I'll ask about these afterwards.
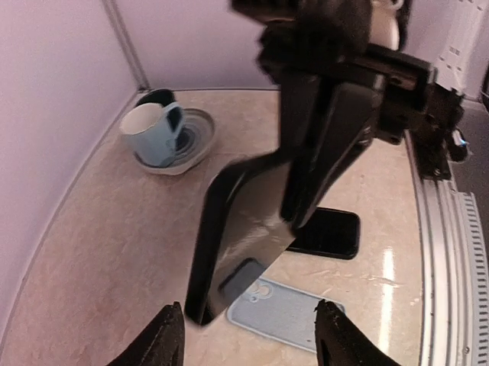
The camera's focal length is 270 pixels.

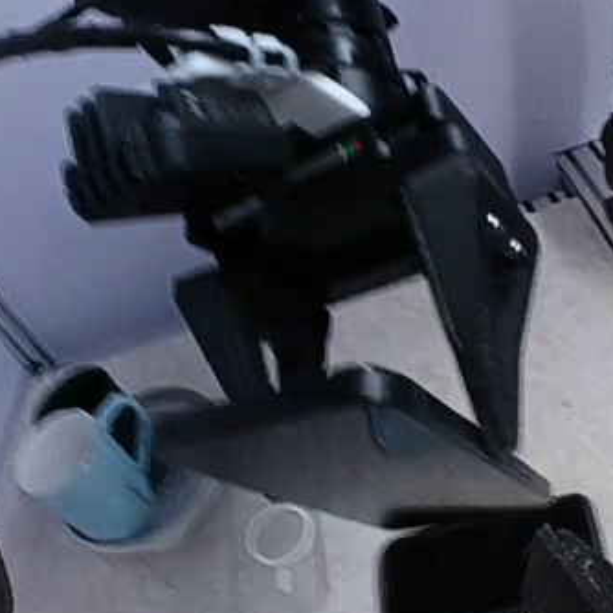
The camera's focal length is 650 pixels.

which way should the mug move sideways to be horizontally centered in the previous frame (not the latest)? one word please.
right
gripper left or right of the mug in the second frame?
right
